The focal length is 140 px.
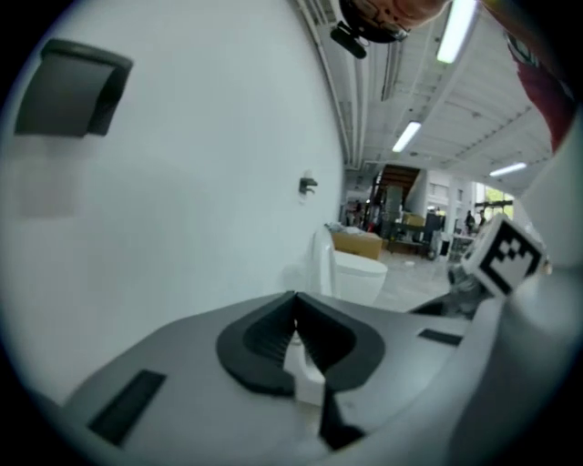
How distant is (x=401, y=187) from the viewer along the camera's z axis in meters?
3.512

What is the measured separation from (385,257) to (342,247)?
2.060 metres

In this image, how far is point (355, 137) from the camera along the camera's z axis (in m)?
2.396

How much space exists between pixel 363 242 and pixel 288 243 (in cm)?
112.9

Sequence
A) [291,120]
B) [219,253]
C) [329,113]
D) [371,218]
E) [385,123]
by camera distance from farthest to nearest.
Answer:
[371,218]
[385,123]
[329,113]
[291,120]
[219,253]

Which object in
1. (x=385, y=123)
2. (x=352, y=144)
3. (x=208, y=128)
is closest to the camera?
(x=208, y=128)

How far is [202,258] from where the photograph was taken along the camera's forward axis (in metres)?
0.362

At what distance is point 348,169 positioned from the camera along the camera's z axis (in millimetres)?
4498

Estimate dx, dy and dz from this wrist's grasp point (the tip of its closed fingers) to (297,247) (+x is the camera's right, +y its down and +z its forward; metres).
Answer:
(0.029, 0.090, 0.995)

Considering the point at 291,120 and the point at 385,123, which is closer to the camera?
the point at 291,120

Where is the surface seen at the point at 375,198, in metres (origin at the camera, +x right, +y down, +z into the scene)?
(3.110, -1.154, 4.653)

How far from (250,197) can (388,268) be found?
9.114ft

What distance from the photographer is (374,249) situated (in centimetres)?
155.6

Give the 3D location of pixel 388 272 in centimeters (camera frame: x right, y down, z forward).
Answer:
(167.8, 76.0, 207.6)

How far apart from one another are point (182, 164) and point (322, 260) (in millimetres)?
432

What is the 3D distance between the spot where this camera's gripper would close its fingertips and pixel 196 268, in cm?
37.3

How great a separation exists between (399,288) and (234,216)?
7.232 ft

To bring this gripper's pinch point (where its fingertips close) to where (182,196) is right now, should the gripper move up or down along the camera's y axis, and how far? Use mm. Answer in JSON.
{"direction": "up", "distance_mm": 137}

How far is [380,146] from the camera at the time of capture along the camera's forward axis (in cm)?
291.3

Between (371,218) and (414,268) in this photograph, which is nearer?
(414,268)

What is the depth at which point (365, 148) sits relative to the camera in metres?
3.254

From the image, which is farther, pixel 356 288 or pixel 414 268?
pixel 414 268

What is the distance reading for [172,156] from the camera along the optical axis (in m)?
0.236

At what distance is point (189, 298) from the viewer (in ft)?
1.056

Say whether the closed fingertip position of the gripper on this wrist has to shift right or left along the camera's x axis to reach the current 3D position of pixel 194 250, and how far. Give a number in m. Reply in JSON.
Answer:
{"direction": "left", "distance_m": 0.283}

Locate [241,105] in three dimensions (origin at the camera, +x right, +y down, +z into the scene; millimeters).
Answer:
(-180, -441, 371)

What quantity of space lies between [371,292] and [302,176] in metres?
1.123
